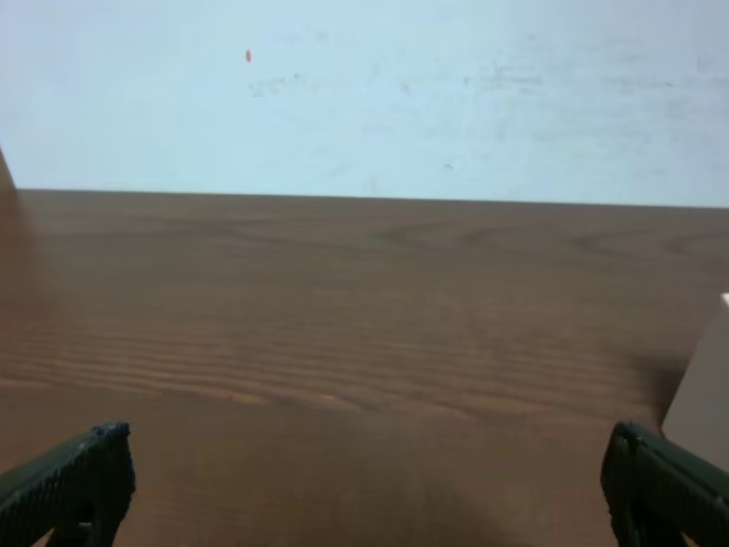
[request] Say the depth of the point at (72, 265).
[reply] about 49.0 cm
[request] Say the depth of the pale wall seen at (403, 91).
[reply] about 55.8 cm
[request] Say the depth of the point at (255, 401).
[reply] about 32.9 cm
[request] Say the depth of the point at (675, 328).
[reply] about 39.1 cm
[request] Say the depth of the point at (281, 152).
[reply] about 60.9 cm
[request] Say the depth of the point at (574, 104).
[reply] about 54.4 cm
